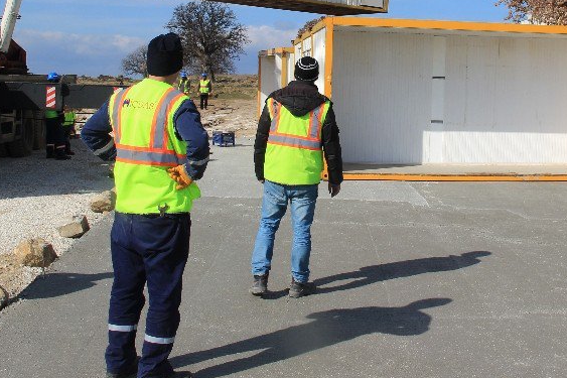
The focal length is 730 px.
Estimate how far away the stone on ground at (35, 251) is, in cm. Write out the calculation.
Opposite edges: (13, 253), (57, 255)
Actual span ≈ 39.3 cm
Span in the image = √((57 − 13)² + (255 − 253)²) = 44 px
Distance from the camera = focal length × actual span ÷ span in the image = 730 × 39.3 ÷ 44 = 652.0 cm
